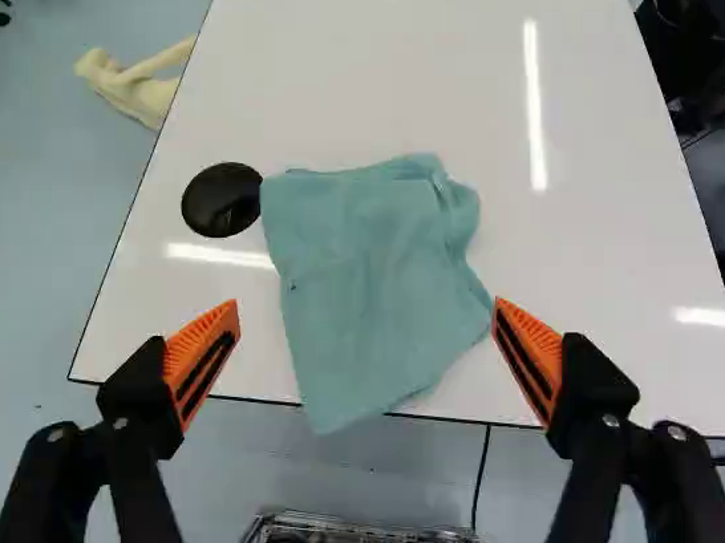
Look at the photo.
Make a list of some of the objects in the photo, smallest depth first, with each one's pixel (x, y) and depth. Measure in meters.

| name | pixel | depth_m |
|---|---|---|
| teal cloth | [380, 294] | 0.261 |
| black round lid | [222, 201] | 0.335 |

